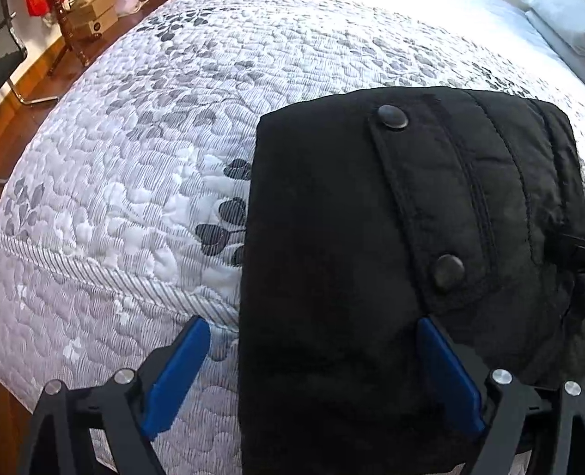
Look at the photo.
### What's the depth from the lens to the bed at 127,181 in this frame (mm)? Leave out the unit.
202

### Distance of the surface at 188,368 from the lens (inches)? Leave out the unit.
3.7

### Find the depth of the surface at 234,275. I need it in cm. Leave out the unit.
18.0

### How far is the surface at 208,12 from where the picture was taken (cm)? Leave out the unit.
35.6

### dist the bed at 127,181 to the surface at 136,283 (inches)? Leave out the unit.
3.4

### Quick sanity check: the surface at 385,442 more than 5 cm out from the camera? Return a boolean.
true

